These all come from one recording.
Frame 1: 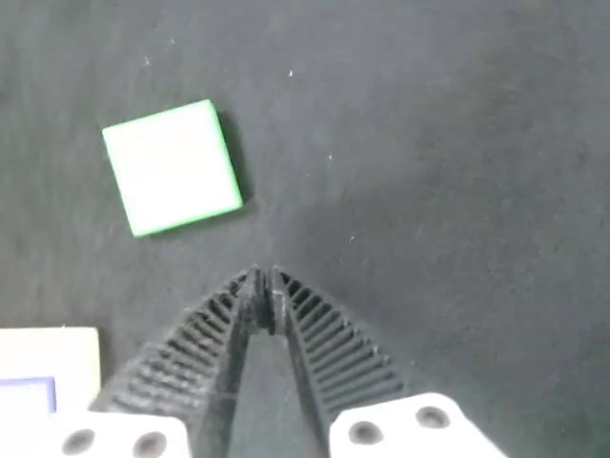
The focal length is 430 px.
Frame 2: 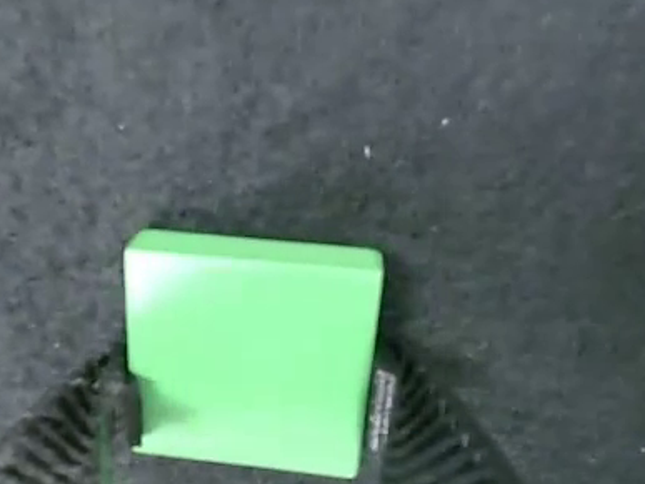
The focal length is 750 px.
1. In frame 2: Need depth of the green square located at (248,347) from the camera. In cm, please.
10.7
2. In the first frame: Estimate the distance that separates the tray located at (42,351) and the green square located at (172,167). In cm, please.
7.7
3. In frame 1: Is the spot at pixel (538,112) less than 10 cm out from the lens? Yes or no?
no
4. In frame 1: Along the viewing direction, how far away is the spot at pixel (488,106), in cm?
14.5
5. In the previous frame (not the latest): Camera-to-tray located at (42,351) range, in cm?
14.7
